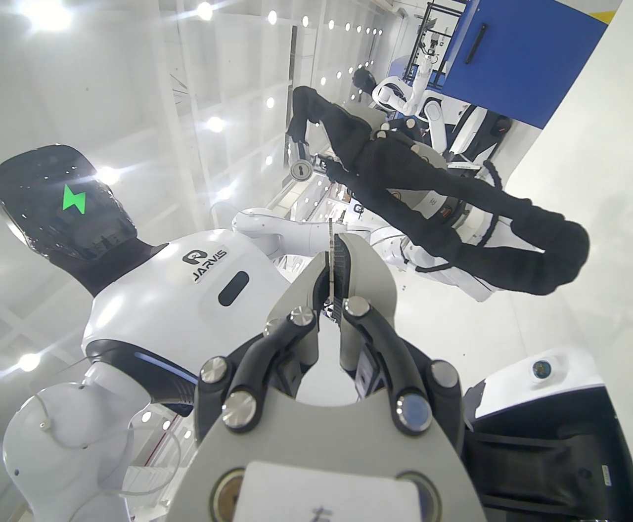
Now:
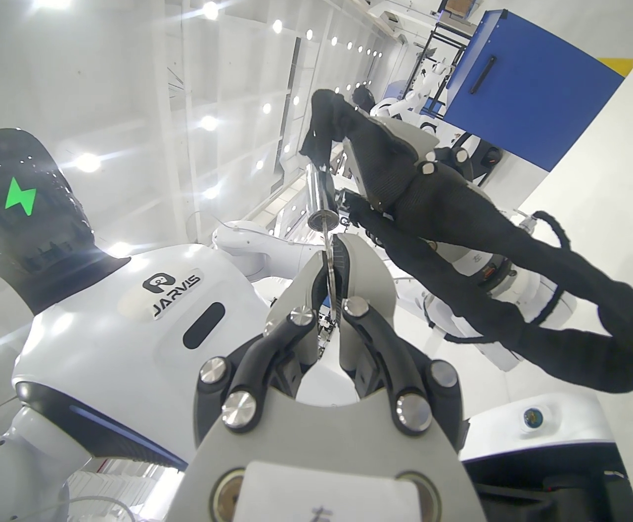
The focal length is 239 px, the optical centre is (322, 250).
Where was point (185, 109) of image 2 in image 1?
[191, 113]
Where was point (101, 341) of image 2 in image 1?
[155, 303]
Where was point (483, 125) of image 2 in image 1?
[482, 94]
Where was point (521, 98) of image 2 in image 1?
[521, 62]
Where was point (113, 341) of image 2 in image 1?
[164, 302]
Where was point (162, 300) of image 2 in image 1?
[199, 269]
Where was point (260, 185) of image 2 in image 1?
[272, 180]
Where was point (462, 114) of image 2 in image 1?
[459, 85]
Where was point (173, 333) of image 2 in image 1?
[210, 294]
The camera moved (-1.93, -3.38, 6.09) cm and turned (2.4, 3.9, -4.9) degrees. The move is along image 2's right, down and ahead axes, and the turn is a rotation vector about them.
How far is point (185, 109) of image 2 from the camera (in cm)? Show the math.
Same point in image 1: (191, 113)
Lens distortion: too large to triangulate
Depth by eye ≈ 317.8 cm
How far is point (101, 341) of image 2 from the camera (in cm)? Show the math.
Same point in image 1: (155, 303)
Lens distortion: too large to triangulate
Depth by eye ≈ 24.1 cm
